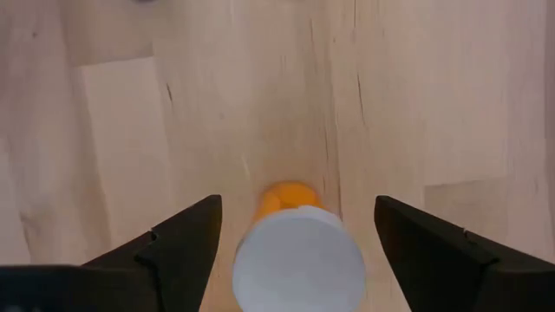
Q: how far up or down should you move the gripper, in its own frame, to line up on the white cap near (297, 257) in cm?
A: down by 0.7
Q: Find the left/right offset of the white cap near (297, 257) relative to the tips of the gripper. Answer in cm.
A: left by 0.3
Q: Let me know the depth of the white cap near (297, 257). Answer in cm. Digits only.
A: 9.2
